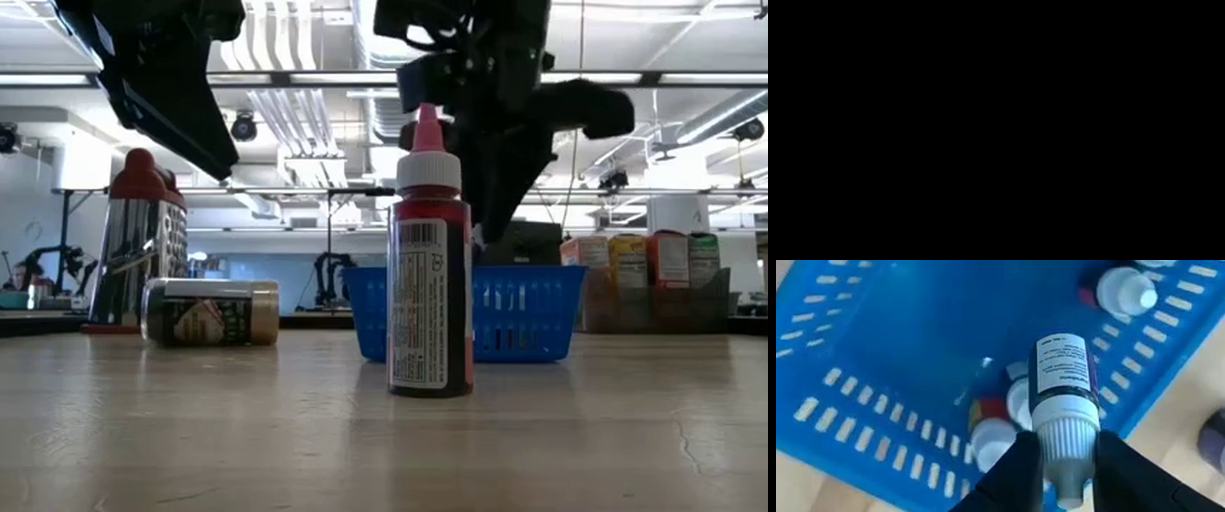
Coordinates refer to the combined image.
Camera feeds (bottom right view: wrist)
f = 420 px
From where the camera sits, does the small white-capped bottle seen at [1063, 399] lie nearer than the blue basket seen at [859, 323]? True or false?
true
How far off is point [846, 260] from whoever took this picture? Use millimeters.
Looks like 134 mm.
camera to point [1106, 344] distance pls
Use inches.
Roughly 6.6 in.
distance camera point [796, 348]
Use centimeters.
About 14.0 cm.
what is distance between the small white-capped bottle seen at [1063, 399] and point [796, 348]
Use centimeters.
I'd say 9.0 cm.
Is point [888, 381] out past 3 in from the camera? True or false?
true
